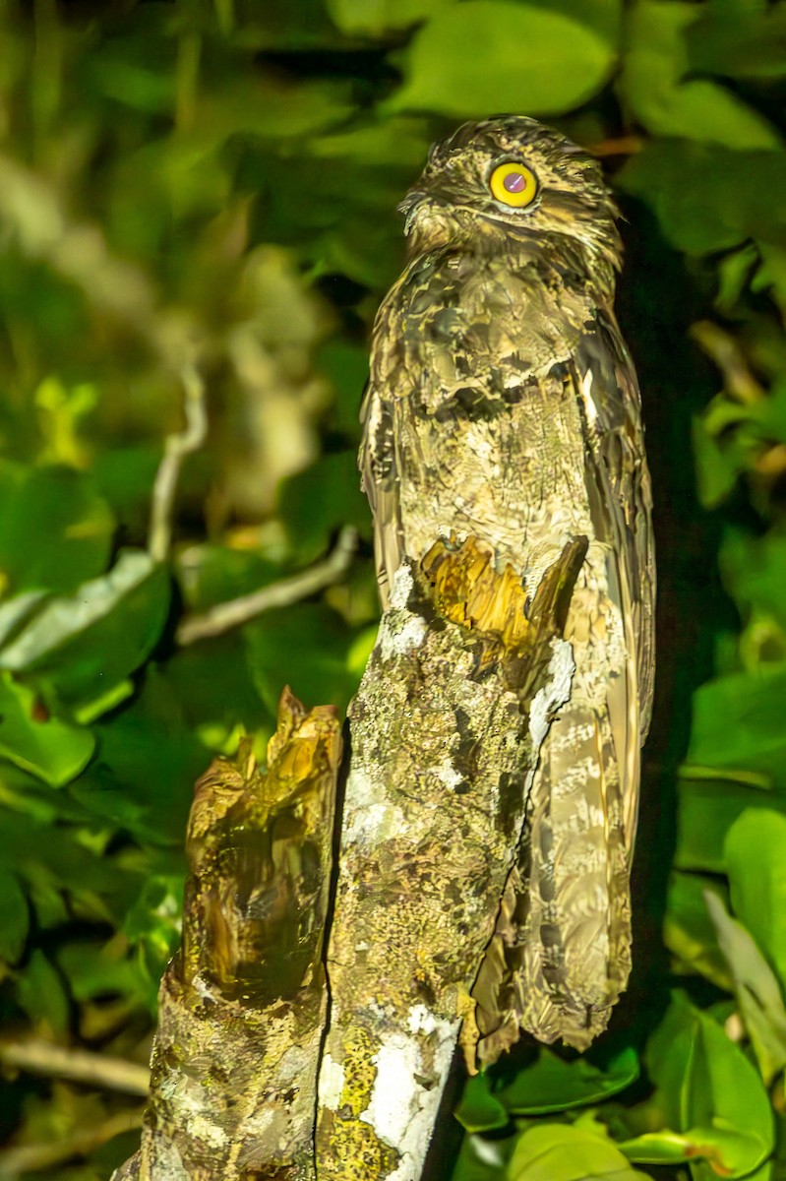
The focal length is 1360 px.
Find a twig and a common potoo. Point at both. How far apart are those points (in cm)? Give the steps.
Twig: at (176, 461), depth ≈ 58.3 cm
Common potoo: at (530, 485), depth ≈ 48.8 cm
Difference across the image ≈ 14.4 cm
Depth difference = 58.3 - 48.8 = 9.5 cm
Total distance = sqrt(difference across the image^2 + depth difference^2) = sqrt(14.4^2 + 9.5^2) = 17.3 cm
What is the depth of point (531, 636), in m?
0.406
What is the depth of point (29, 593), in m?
0.571
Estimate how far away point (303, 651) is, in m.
0.571
